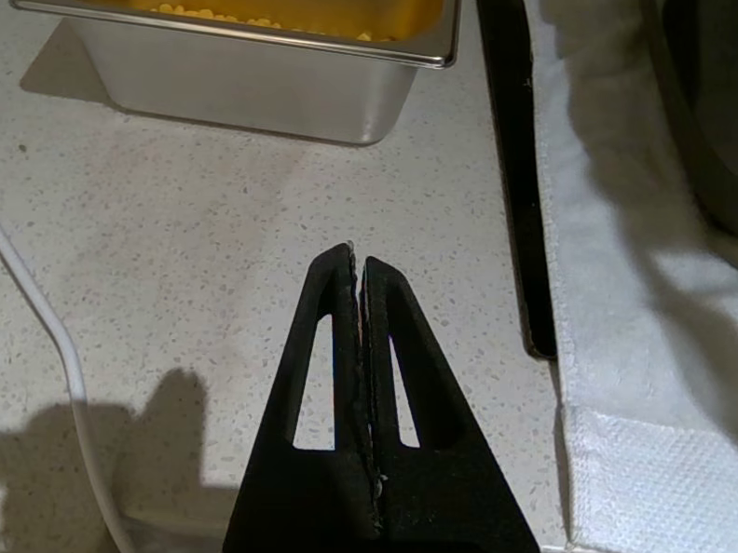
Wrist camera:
the spot at pixel (552, 337) camera depth ... 35.2 cm
Distance (the spot at pixel (25, 423), the spot at pixel (552, 337)) ... 28.1 cm
estimated depth of the spot at pixel (394, 235) ... 38.0 cm
distance camera to the spot at pixel (682, 335) ... 35.8 cm
the spot at pixel (569, 77) depth ... 48.1 cm
measured depth of the spot at pixel (16, 448) ... 26.5 cm
depth to the spot at pixel (82, 315) ... 30.9 cm
est. distance the spot at pixel (569, 77) to the spot at pixel (394, 235) ... 20.9 cm
